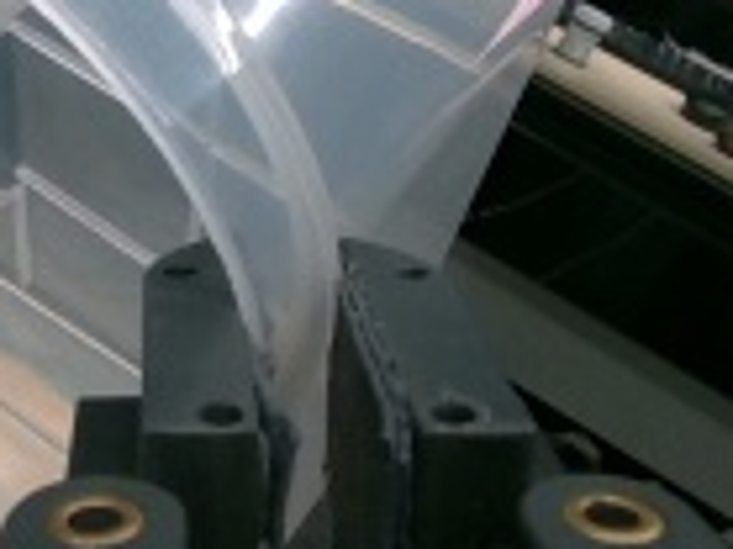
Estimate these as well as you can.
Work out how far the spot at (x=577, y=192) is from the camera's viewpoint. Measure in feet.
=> Around 6.1 ft
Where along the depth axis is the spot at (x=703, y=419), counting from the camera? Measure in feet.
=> Around 5.4 ft
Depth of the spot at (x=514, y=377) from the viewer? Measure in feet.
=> Around 5.6 ft
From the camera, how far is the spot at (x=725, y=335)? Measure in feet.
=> Around 6.1 ft
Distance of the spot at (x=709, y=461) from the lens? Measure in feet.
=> Around 5.5 ft
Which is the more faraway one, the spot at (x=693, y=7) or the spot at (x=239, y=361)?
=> The spot at (x=693, y=7)
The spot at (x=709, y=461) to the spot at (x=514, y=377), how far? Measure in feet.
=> Around 0.9 ft
